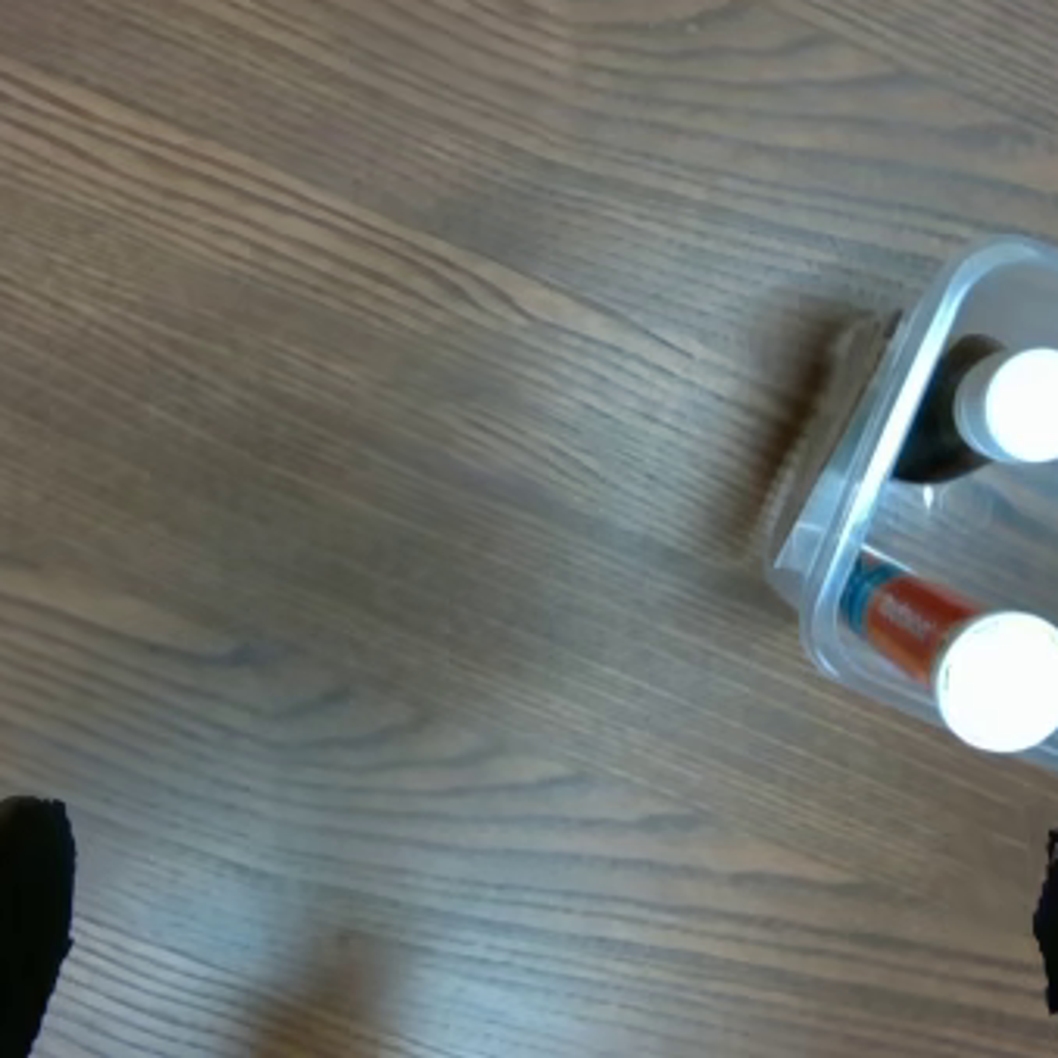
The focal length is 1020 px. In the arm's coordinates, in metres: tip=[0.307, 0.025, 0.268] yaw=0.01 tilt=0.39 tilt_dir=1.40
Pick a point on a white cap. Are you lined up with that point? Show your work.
White cap: pixel (1025, 388)
Going straight down, the gripper lands at: (493, 535)
Gap right in the picture ≈ 0.134 m
Gap up in the picture ≈ 0.051 m
Picture right, in the arm's axes = (cos(yaw), sin(yaw)) = (cos(0.01), sin(0.01)) = (1.000, 0.010)
Picture up, in the arm's axes = (-sin(yaw), cos(yaw)) = (-0.010, 1.000)
Move = gap right * picture right + gap up * picture up = 0.134 * (1.000, 0.010) + 0.051 * (-0.010, 1.000) = (0.133, 0.052) m
Target = tip + move = (0.307, 0.025) + (0.133, 0.052) = (0.440, 0.077) m
Distance to move = sqrt(0.133^2 + 0.052^2) = 0.143 m
Lined up (within 0.02 m)? 0.143 >= 0.02, so no
